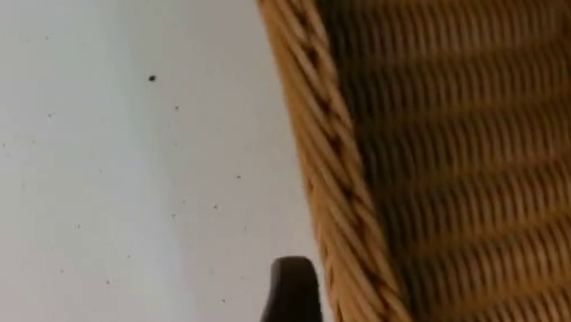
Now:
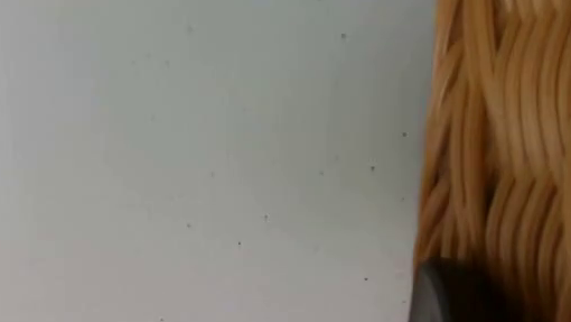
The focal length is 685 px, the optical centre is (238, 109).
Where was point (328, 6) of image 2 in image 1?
[162, 87]
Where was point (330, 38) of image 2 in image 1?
[167, 112]
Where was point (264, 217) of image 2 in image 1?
[128, 259]
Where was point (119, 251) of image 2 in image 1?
[6, 300]
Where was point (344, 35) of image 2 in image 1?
[178, 108]
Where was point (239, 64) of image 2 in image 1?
[94, 140]
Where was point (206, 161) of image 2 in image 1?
[74, 219]
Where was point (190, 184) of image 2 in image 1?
[63, 239]
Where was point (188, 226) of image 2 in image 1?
[64, 273]
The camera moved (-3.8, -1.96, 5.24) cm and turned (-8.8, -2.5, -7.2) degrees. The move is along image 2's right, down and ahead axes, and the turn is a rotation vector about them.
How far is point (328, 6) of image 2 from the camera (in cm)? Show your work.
Match in image 1: (162, 87)
Lens distortion: small
Without the rotation = (162, 87) rotated by (8.8, 2.5, 7.2) degrees = (201, -27)
Disparity in x = 201 - 328 = -127 px
Pixels from centre = 201 - 238 = -37 px
Depth = (focal length × move right - pixels from centre × move ahead) / disparity = (685 × (-3.8) - (-37) × 5.24) / (-127) = (-2603 - (-193.88)) / (-127) = -2409.12 / (-127) = 19.0 cm
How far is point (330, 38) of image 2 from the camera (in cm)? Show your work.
Match in image 1: (167, 112)
Lens distortion: small
Without the rotation = (167, 112) rotated by (8.8, 2.5, 7.2) degrees = (203, -1)
Disparity in x = 203 - 330 = -127 px
Pixels from centre = 203 - 238 = -35 px
Depth = (focal length × move right - pixels from centre × move ahead) / disparity = (685 × (-3.8) - (-35) × 5.24) / (-127) = (-2603 - (-183.4)) / (-127) = -2419.6 / (-127) = 19.1 cm
